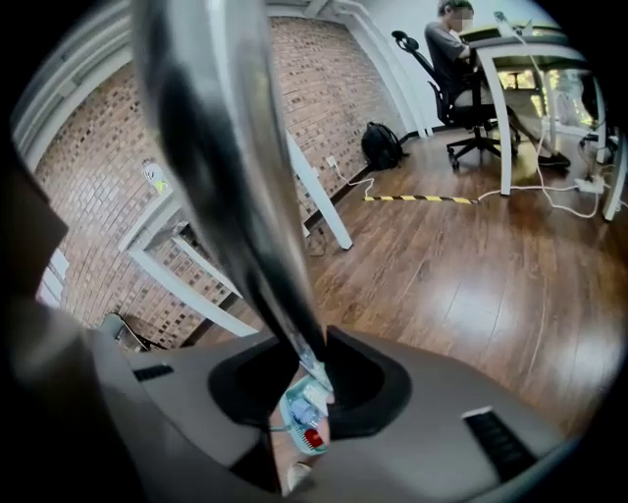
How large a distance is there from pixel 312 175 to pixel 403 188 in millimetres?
822

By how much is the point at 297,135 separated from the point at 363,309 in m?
1.41

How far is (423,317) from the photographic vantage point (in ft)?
1.31

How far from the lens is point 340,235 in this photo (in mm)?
833

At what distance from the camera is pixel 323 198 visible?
0.71 m

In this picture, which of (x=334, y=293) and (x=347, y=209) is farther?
(x=347, y=209)

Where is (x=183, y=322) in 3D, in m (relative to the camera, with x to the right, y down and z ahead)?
(-1.086, 0.623, 0.919)

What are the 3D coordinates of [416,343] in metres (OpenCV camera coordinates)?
(0.324, 0.296, 0.357)

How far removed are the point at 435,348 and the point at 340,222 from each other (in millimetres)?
684

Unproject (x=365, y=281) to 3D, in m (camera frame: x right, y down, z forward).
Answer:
(0.241, 0.151, 0.644)

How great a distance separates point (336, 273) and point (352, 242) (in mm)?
242

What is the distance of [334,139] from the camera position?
1302 mm

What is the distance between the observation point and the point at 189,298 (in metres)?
0.48

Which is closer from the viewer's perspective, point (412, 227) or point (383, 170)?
point (412, 227)

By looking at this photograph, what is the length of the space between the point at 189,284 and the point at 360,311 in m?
1.20

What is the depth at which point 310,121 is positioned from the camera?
1.13 metres

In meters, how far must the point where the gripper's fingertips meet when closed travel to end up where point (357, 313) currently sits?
0.53

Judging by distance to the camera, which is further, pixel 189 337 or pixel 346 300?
pixel 189 337

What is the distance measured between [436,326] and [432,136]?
275.3cm

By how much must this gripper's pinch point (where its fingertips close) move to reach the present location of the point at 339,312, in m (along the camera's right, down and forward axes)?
(0.121, 0.226, 0.496)

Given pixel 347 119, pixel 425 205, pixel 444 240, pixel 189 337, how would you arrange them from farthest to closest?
pixel 347 119 > pixel 189 337 > pixel 425 205 > pixel 444 240

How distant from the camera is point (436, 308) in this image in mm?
391

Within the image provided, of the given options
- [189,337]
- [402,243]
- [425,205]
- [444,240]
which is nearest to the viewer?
[444,240]

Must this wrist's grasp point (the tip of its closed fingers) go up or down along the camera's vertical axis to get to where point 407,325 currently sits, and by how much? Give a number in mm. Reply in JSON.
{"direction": "down", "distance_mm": 207}

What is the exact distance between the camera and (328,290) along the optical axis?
28.67 inches

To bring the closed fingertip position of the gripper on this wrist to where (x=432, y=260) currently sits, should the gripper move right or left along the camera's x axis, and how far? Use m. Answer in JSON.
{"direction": "right", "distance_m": 0.506}

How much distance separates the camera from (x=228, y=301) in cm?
110.7
